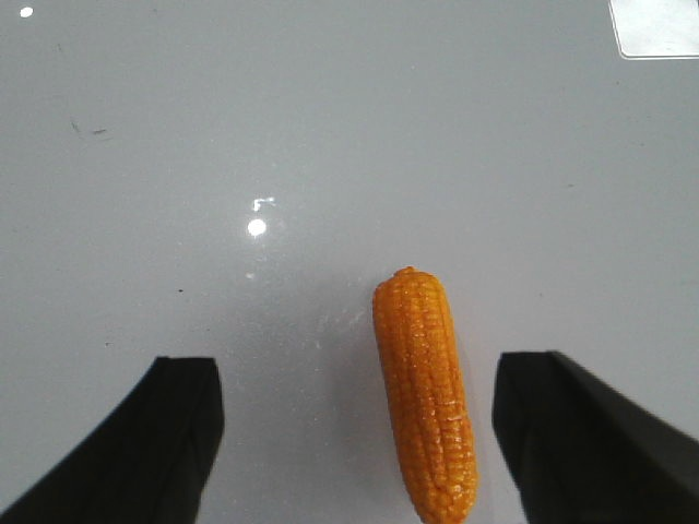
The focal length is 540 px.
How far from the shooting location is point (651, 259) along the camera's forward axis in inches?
13.35

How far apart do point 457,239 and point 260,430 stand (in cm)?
17.1

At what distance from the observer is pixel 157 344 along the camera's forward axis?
0.339 metres

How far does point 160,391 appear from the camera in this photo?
3.79 inches

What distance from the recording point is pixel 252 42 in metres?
0.453

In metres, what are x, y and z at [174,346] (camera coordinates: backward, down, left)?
(-0.337, 0.061, 0.107)

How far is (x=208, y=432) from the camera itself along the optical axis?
10.1cm

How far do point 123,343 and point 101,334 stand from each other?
1.7cm

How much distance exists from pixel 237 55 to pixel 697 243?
36.4 cm

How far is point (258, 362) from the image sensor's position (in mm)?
329

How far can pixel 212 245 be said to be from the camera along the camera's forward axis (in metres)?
0.368

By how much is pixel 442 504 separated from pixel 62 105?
0.405m

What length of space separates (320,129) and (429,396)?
0.223m

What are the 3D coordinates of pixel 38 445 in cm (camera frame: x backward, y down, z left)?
(-31.6, 11.4, 17.9)

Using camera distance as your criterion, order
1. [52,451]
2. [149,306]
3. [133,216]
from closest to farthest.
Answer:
1. [52,451]
2. [149,306]
3. [133,216]

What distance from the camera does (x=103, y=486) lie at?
0.074m

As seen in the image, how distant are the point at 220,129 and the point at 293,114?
5.7cm

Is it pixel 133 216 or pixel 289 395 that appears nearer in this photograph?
pixel 289 395

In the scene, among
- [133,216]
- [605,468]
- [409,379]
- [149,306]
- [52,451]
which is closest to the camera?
[605,468]

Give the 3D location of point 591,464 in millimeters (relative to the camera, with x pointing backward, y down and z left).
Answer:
(-81, 32, -37)

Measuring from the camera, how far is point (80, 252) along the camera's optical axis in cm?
37.2

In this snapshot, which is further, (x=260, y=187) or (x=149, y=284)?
(x=260, y=187)

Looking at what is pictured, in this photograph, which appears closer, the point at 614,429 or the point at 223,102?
the point at 614,429
